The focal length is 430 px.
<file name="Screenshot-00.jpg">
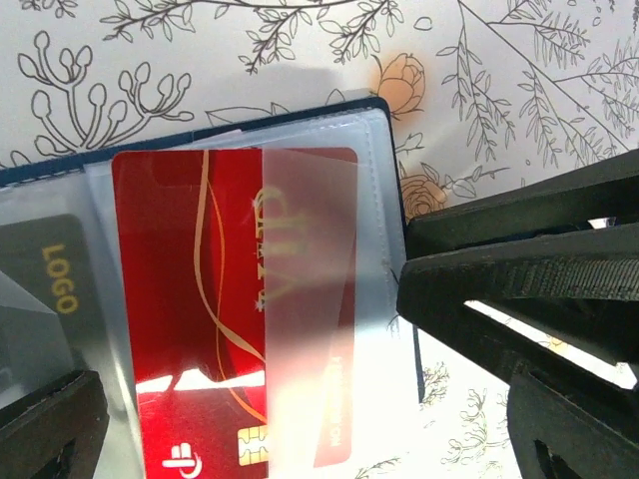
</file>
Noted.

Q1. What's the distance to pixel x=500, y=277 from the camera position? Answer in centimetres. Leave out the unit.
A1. 9.7

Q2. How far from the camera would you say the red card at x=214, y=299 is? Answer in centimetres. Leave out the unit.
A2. 9.8

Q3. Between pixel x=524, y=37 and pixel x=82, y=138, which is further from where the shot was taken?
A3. pixel x=524, y=37

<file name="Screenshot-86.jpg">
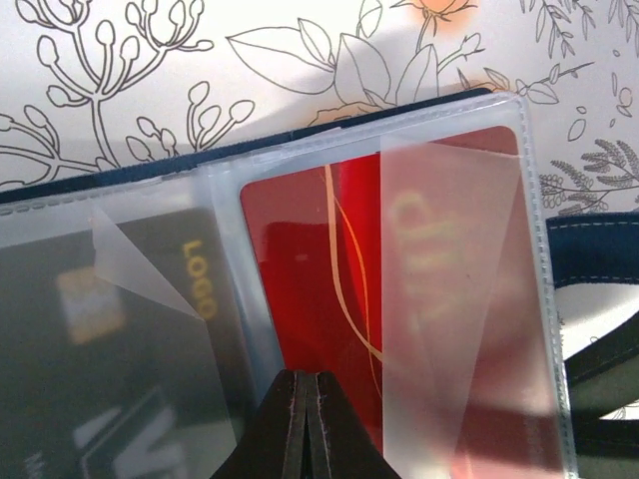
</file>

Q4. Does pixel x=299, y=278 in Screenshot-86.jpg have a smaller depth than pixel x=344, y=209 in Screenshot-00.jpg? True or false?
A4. true

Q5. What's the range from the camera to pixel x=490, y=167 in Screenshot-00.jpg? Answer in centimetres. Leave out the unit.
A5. 15.5

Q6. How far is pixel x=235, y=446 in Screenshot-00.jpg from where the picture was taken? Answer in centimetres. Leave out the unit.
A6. 11.0

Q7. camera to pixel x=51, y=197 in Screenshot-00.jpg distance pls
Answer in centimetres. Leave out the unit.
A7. 8.8

